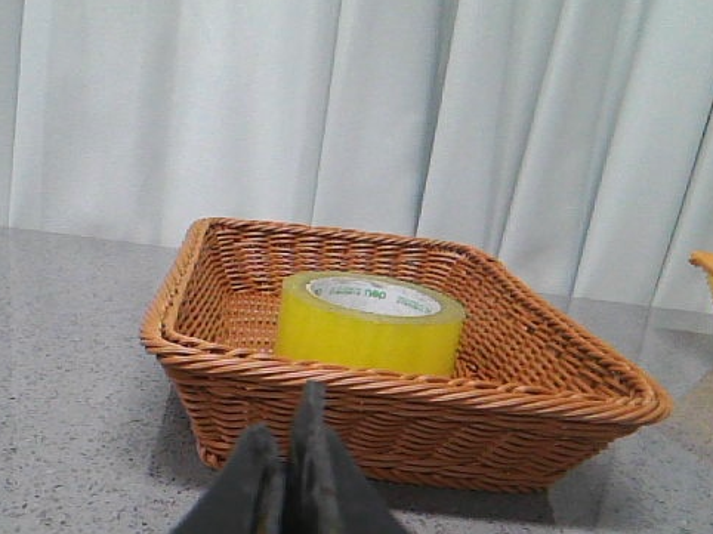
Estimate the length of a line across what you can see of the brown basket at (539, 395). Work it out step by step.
Actual size ≈ 24.0 cm
Opposite edges: (140, 335), (653, 380)
Apparent size = √((653 − 140)² + (380 − 335)²) = 515 px
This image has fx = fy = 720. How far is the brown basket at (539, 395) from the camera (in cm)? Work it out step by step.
Distance from the camera = focal length × actual size / apparent size = 720 × 24.0 / 515 = 33.6 cm
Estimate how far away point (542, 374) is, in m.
0.422
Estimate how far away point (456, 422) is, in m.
0.315
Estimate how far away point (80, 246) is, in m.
0.739
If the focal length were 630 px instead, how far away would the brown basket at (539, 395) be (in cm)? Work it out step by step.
Distance from the camera = focal length × actual size / apparent size = 630 × 24.0 / 515 = 29.4 cm
